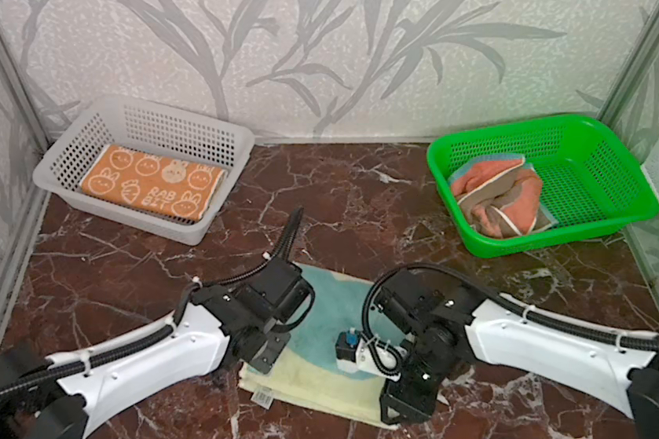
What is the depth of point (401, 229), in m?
1.105
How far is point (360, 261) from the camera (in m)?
1.057
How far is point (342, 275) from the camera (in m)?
1.020
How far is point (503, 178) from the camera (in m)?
1.133
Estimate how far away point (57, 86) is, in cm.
116.8
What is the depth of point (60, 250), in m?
1.069
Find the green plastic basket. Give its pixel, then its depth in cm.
(593, 184), 115.9 cm
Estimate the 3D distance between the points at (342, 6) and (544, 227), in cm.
56.0
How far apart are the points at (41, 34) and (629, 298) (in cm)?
116.1
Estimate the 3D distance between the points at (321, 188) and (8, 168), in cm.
62.6
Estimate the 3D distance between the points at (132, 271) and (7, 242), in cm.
28.8
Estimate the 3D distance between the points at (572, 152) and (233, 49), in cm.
72.2
